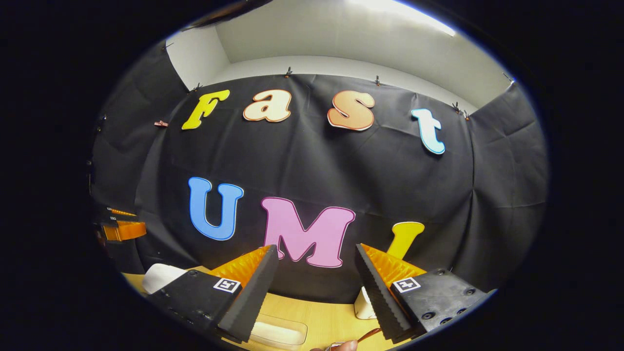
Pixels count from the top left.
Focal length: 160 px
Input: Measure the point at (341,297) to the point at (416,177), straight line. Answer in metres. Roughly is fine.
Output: 0.71 metres
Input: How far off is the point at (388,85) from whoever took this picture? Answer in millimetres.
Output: 663 millimetres
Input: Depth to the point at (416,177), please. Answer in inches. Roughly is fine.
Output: 21 inches
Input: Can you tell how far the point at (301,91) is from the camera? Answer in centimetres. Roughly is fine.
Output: 66 centimetres
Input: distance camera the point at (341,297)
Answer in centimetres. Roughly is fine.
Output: 54 centimetres
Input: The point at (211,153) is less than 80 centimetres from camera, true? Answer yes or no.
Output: yes
